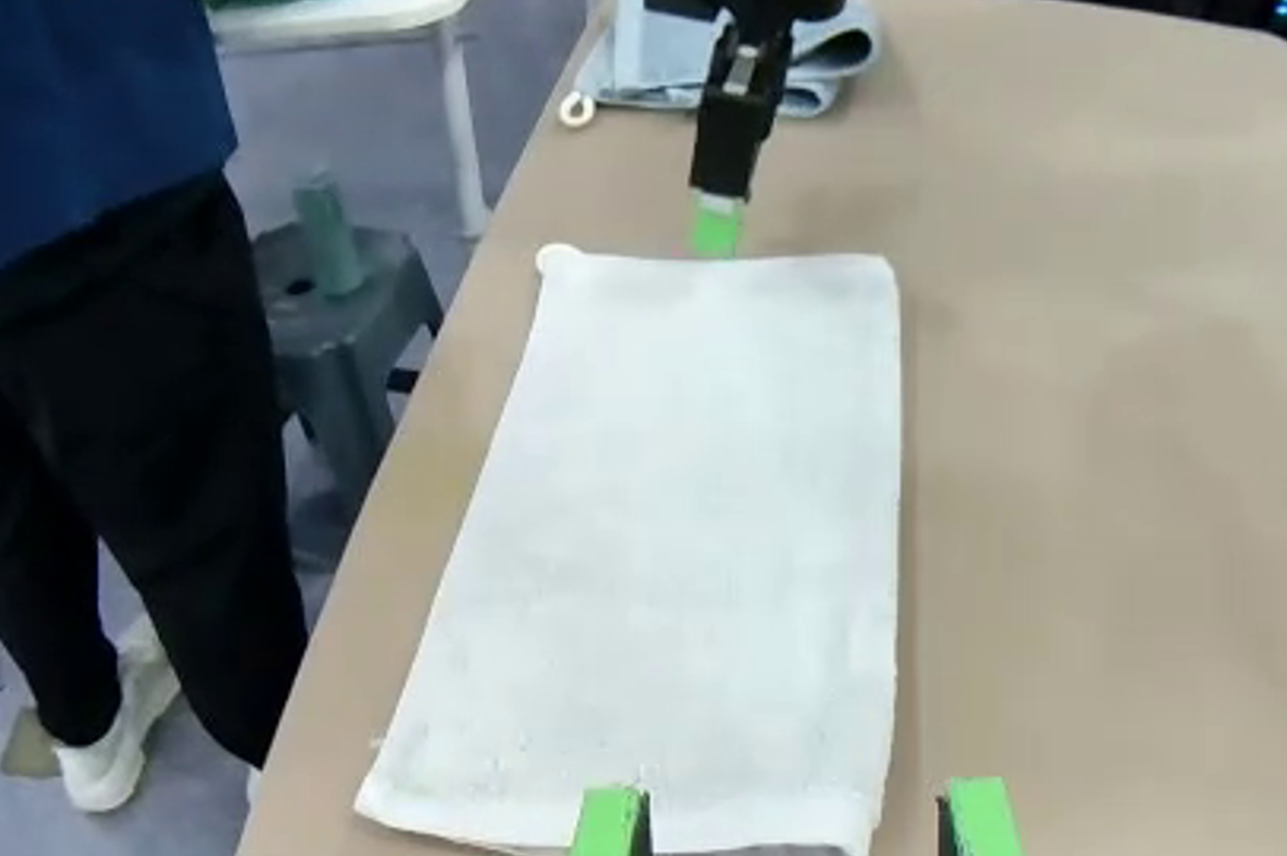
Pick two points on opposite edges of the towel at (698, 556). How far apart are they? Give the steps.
Actual size ≈ 18.9 cm
Endpoints: (461, 529), (895, 579)
Size in the image = √((895 - 461)² + (579 - 529)²) = 437 px
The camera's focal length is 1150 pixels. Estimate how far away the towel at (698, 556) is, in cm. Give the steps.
Depth = focal length × actual size / size in the image = 1150 × 18.9 / 437 = 49.7 cm
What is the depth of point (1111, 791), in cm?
41.6
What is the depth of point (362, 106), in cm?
250.4
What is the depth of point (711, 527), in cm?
49.3
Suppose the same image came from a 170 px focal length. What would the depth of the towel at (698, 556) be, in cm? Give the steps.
Depth = focal length × actual size / size in the image = 170 × 18.9 / 437 = 7.4 cm
